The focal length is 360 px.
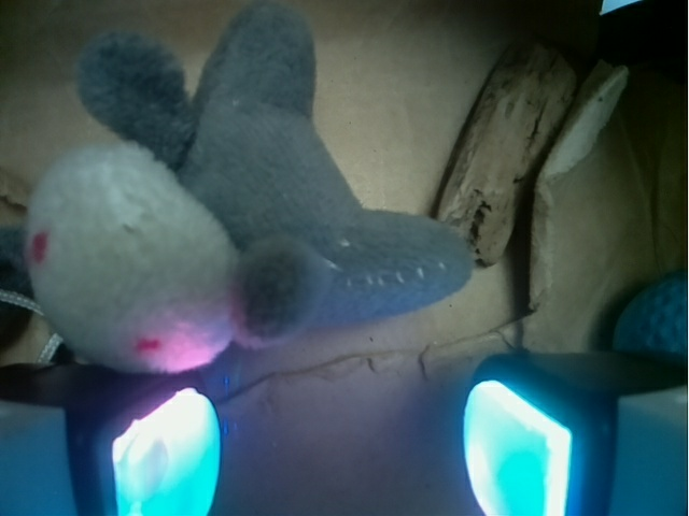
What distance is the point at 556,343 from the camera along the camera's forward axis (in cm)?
8.5

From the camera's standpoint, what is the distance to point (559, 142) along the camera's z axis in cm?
6.8

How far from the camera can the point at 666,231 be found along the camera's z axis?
91 millimetres

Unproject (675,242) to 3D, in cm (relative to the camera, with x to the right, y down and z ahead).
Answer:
(9.8, -0.6, 9.0)

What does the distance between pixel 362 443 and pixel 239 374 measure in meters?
0.031

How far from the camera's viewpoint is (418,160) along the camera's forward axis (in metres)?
0.085

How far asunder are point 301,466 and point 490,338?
5.2 centimetres

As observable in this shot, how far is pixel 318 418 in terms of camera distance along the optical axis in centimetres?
7.5

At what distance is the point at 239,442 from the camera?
2.81 inches

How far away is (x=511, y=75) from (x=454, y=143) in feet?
0.065

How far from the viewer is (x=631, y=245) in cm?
9.2

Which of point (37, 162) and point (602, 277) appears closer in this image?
point (37, 162)

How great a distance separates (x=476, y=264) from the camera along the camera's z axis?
0.085 m

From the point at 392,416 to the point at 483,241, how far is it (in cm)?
4.4

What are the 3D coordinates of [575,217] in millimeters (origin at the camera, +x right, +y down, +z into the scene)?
(63, -12, 87)

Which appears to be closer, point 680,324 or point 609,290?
point 680,324

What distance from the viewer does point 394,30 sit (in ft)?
0.268

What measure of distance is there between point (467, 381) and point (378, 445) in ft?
0.084

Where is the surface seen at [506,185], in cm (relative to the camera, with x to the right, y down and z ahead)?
(3.7, -1.6, 7.3)

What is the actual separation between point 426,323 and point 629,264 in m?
0.062
